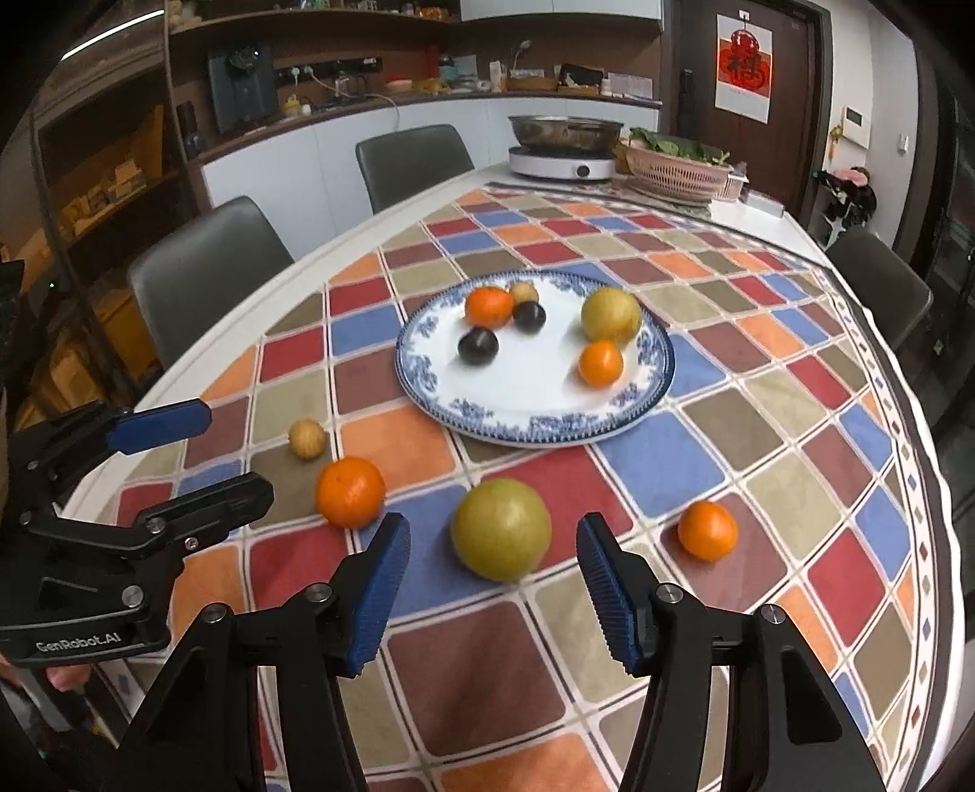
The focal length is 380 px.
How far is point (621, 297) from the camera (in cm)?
26.1
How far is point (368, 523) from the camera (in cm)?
18.9
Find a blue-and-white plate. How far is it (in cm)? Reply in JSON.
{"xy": [526, 399], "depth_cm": 25.4}
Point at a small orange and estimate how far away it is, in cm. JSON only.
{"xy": [350, 490], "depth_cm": 18.0}
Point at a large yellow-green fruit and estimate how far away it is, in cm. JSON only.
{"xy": [503, 523], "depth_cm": 15.7}
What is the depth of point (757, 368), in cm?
27.3
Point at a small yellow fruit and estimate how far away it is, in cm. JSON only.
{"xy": [306, 435], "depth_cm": 22.0}
